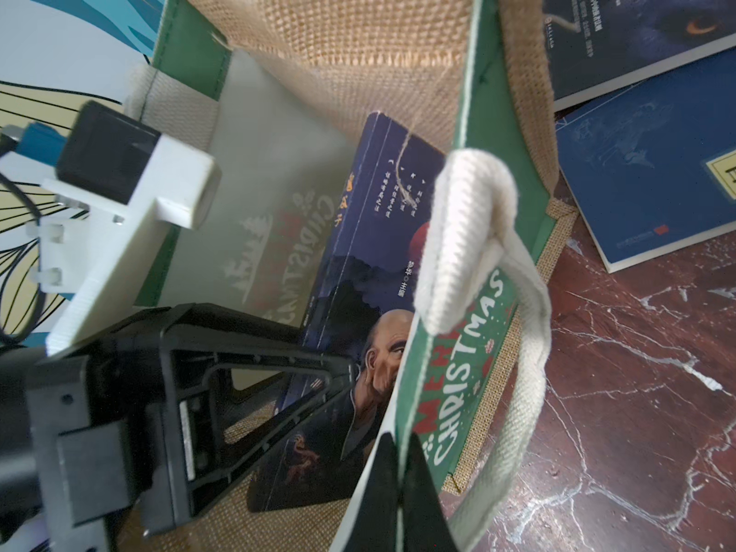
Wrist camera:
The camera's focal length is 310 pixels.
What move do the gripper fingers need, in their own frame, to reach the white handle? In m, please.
0.015m to the right, 0.066m up and 0.001m forward in the hand's frame.
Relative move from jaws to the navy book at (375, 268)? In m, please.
0.013m to the left, 0.014m up and 0.090m forward in the hand's frame.
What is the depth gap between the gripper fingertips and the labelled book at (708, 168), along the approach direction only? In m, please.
Approximately 0.157m.
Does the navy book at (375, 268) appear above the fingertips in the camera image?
Yes.
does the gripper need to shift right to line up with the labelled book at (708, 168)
Yes.
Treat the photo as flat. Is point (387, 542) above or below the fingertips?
In the photo, point (387, 542) is below the fingertips.
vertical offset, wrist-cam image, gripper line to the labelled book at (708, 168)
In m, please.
A correction of 0.052m up.
